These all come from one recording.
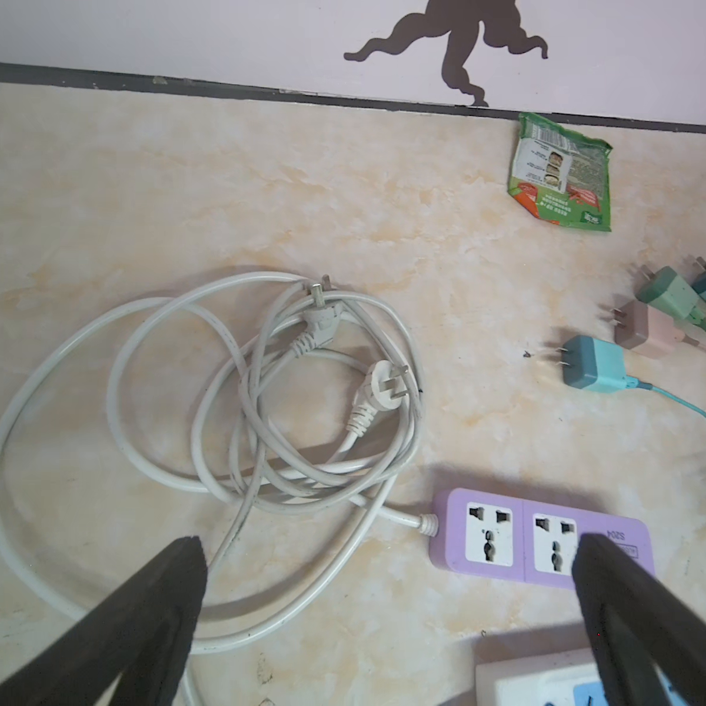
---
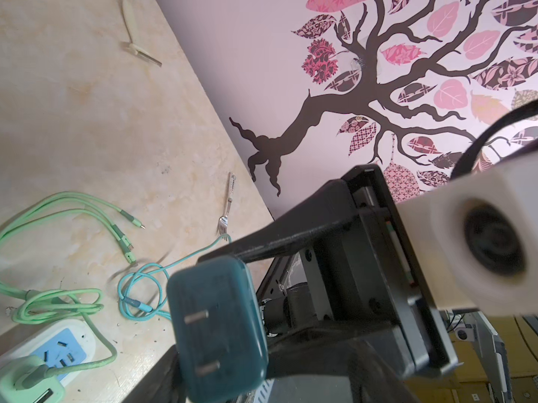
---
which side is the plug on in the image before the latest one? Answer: right
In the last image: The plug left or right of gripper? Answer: left
